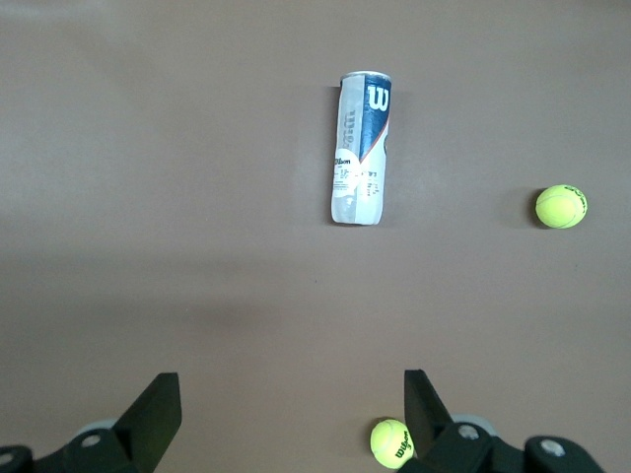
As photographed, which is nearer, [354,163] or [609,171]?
[354,163]

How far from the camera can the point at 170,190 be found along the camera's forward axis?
0.59 m

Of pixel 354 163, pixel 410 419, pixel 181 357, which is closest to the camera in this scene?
pixel 410 419

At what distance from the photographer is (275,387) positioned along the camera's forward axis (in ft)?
2.04

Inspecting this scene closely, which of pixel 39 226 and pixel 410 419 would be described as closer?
pixel 410 419

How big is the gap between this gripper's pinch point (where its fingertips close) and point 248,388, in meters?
0.50

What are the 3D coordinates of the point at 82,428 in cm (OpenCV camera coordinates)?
(-38.2, 30.9, 61.3)

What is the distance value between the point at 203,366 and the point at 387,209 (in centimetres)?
38.9

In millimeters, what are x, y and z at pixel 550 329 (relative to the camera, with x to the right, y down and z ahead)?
(391, 154, 635)

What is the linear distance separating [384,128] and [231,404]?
495mm

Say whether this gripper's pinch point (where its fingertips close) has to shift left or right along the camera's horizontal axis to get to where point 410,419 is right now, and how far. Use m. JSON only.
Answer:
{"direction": "right", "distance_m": 0.045}

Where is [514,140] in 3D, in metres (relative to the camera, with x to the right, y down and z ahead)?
(0.314, -0.156, 0.606)

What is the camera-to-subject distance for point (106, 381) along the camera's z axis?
0.61m

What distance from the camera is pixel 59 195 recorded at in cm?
58.0

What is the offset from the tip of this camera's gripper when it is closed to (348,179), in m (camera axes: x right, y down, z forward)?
(0.054, -0.141, 0.372)

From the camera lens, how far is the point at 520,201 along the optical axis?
61.4 centimetres

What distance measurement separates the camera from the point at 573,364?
642 mm

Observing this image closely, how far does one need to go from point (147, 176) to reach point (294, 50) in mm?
297

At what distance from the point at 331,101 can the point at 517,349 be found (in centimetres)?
50.9

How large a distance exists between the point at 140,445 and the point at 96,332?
1.886ft

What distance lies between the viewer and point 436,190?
60.8cm

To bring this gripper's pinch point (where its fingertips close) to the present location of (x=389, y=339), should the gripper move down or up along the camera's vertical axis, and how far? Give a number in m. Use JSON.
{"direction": "down", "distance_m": 0.107}

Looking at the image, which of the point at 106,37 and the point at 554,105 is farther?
the point at 554,105

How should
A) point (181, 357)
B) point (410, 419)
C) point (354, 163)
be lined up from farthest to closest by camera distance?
point (181, 357) → point (354, 163) → point (410, 419)

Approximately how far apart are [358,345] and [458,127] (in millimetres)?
384

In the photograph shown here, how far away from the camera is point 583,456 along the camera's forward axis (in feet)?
0.30

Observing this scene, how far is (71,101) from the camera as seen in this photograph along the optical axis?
570mm
